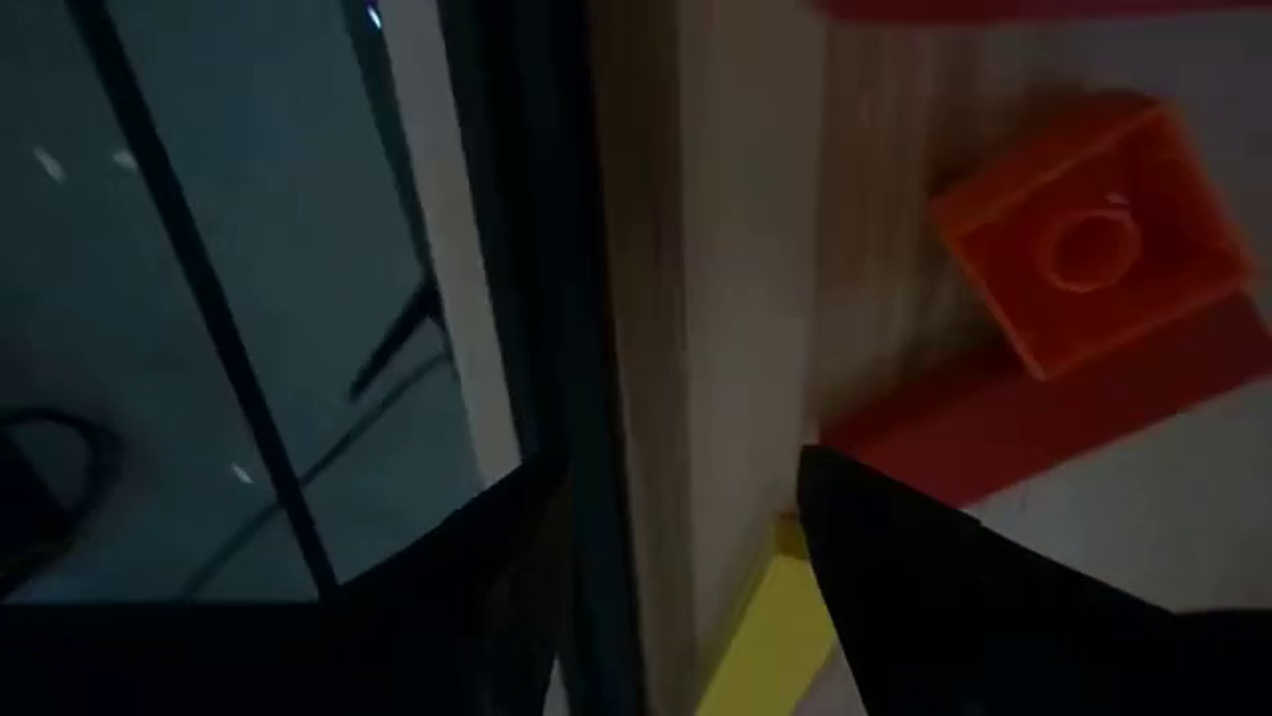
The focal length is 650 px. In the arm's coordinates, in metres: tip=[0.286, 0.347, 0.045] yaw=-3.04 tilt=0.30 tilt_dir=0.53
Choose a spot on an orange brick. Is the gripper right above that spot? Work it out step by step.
Orange brick: at (1086, 237)
Where the gripper would land: (735, 369)
Gap right in the picture ≈ 0.053 m
Gap up in the picture ≈ 0.040 m
Picture right, in the arm's axes = (cos(yaw), sin(yaw)) = (cos(-3.04), sin(-3.04)) = (-0.995, -0.101)
Picture up, in the arm's axes = (-sin(yaw), cos(yaw)) = (0.101, -0.995)
Move = gap right * picture right + gap up * picture up = 0.053 * (-0.995, -0.101) + 0.040 * (0.101, -0.995) = (-0.049, -0.045) m
New position = tip + move = (0.286, 0.347) + (-0.049, -0.045) = (0.237, 0.302) m
Distance to move = sqrt((-0.049)^2 + (-0.045)^2) = 0.067 m
Lined up (within 0.02 m)? 0.067 >= 0.02, so no
